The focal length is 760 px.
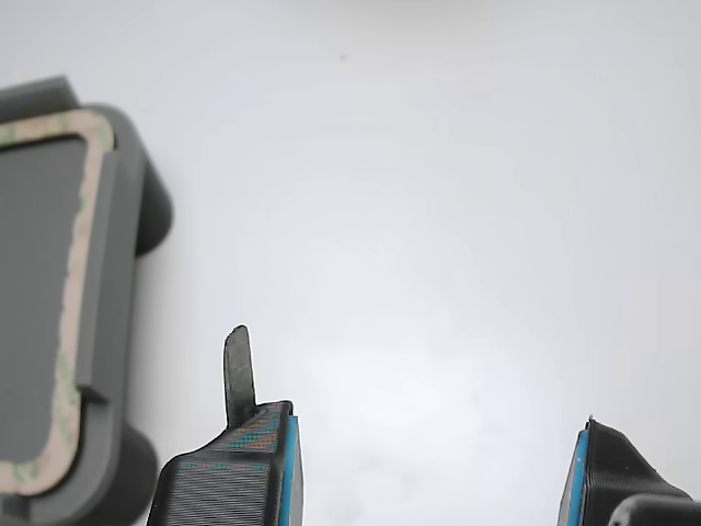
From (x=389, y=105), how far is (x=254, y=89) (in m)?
0.068

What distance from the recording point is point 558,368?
0.290 meters

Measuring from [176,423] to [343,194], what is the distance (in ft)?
0.400

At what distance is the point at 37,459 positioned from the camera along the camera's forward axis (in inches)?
8.89

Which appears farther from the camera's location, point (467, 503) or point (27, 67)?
point (27, 67)

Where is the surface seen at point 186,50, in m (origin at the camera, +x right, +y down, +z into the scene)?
(-0.094, -0.122, 0.376)

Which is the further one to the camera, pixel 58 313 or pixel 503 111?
pixel 503 111

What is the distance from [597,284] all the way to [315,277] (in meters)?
0.118

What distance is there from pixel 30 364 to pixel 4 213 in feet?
0.226

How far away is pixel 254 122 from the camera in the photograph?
13.80 inches

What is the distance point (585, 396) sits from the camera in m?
0.284

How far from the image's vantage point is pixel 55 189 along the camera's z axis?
0.891ft

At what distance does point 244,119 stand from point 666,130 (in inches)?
8.10

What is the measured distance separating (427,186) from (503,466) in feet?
0.413

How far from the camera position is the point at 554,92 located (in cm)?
34.7

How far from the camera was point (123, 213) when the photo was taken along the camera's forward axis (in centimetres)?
26.4

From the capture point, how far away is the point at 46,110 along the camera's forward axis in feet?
0.930

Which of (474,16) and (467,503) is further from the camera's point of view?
(474,16)

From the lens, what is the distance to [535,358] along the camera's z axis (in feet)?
0.958

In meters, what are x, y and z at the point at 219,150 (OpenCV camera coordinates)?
(-0.067, -0.061, 0.345)

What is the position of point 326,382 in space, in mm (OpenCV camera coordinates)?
(-14, 40, 293)
